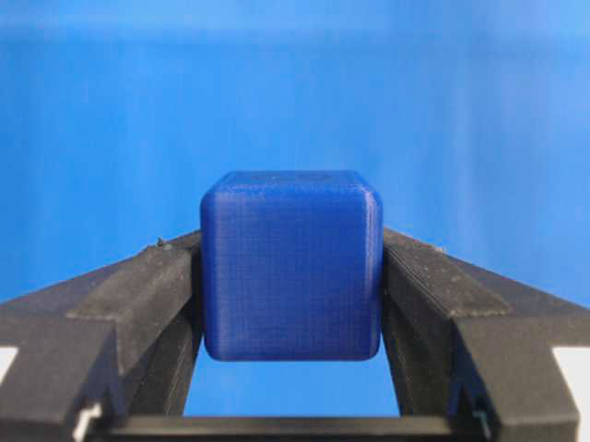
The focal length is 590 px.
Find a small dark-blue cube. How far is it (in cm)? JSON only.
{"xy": [292, 263], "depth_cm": 13.1}
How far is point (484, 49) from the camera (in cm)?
38.9
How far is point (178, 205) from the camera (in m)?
0.385
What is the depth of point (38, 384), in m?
0.087
